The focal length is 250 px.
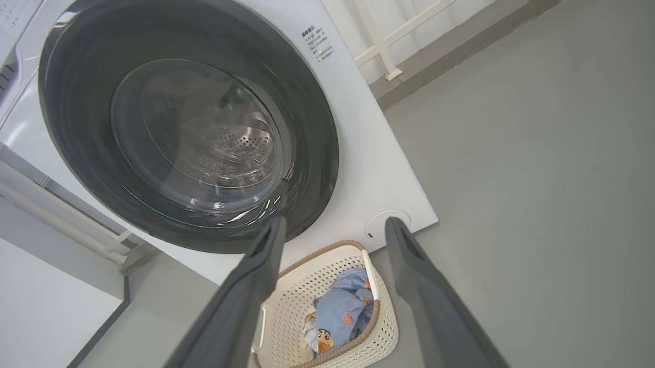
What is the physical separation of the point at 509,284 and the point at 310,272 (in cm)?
39.1

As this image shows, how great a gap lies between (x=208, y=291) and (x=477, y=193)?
0.96m

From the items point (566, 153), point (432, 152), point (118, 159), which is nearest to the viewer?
point (118, 159)

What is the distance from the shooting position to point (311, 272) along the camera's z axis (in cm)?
59.6

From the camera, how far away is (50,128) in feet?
1.25

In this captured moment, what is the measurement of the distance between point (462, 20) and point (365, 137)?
1113mm

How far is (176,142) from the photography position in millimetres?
474

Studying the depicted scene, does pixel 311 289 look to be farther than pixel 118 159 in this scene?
Yes

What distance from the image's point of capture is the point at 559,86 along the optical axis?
2.138 ft

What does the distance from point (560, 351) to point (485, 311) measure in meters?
0.11

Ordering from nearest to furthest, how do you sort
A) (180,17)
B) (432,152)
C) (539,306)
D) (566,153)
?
1. (180,17)
2. (539,306)
3. (566,153)
4. (432,152)

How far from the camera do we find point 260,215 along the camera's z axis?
50.6cm

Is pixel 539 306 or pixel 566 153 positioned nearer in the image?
pixel 539 306

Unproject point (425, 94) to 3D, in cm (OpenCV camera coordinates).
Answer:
(41.1, -36.1, 103.5)

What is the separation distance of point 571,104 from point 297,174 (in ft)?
2.26

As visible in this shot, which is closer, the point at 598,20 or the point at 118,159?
the point at 118,159

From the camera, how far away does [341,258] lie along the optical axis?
569 millimetres

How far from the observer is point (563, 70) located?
681mm

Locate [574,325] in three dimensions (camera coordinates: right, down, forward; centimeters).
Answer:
(35.7, 20.4, 34.0)

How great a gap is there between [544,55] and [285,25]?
2.895 feet

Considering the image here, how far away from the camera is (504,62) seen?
866mm

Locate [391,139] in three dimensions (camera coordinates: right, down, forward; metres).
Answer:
(0.115, -0.075, 0.443)

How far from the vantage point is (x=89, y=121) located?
0.39 m
